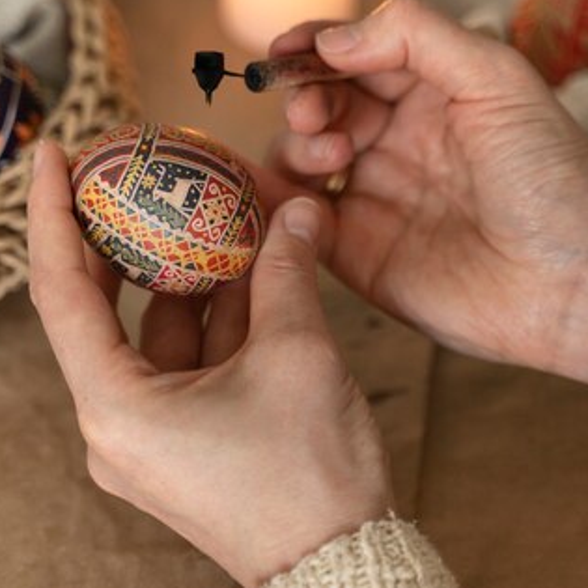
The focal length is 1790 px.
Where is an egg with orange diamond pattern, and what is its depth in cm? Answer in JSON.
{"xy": [167, 208], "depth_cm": 49.1}
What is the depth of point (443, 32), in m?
0.537
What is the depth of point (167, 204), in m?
0.490
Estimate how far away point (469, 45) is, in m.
0.538
